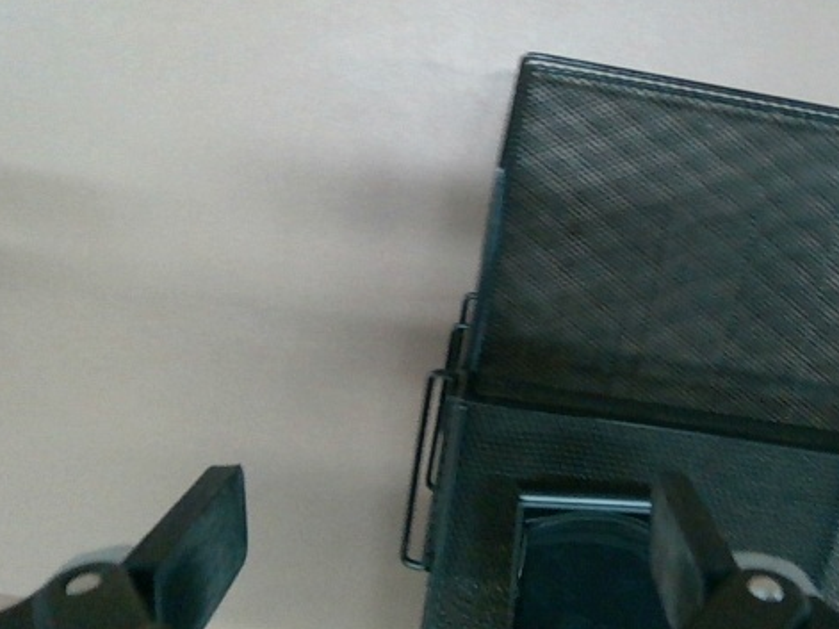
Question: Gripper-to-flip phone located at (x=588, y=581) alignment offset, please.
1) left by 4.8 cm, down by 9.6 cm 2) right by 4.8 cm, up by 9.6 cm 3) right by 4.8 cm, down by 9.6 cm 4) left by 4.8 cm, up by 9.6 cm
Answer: 3)

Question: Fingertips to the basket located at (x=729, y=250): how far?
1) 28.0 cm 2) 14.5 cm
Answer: 1)

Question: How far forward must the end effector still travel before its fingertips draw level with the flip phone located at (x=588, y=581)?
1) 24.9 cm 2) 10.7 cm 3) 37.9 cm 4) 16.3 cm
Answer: 2)

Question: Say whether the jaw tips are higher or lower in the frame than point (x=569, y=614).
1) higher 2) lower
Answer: 1)

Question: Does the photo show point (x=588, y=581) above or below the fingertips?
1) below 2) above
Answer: 1)

